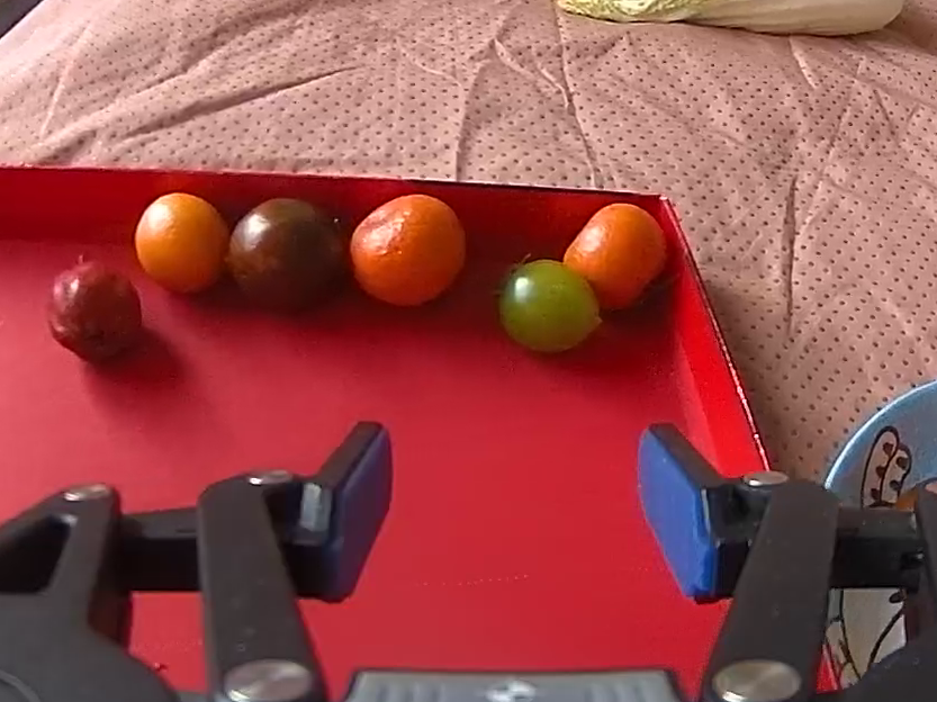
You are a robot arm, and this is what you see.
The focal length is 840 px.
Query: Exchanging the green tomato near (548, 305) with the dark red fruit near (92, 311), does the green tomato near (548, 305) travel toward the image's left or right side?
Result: Left
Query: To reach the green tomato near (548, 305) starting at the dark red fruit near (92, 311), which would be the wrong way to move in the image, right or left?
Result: Left
